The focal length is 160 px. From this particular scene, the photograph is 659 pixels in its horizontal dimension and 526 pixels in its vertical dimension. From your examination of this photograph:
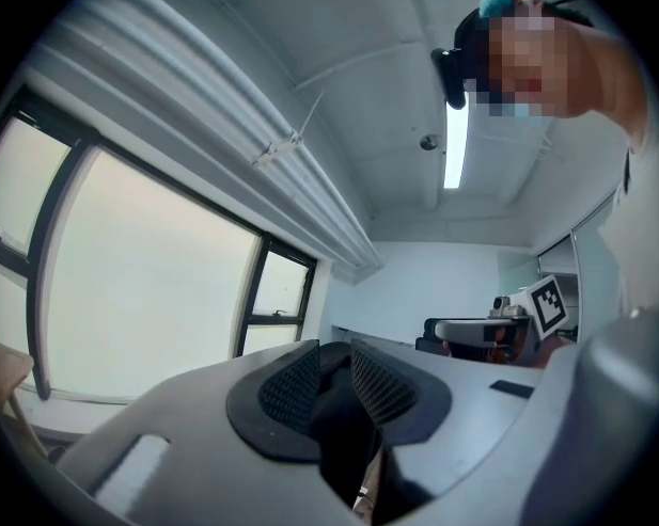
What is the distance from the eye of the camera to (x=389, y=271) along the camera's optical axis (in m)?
2.698

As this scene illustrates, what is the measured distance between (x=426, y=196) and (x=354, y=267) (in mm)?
1799

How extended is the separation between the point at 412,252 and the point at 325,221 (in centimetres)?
182.4

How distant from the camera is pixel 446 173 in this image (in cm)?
142.0

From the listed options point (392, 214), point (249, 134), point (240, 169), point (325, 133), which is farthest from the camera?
point (392, 214)

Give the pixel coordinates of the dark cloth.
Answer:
[345,440]

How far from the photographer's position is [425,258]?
97.20 inches

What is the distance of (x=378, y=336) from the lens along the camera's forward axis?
7.719 ft

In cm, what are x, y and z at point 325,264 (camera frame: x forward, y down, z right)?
(224.3, 1.5, -6.0)

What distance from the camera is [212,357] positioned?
1142mm

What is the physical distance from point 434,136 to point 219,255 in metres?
2.390

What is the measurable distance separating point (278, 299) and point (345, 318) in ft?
4.243

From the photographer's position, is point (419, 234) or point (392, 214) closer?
point (419, 234)

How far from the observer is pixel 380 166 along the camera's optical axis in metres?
2.206

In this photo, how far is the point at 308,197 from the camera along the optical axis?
1.237 meters

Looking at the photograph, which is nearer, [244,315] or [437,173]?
[244,315]

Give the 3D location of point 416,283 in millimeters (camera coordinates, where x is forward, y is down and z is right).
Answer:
(2420, 332, 1403)

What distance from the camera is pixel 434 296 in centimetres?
222.2
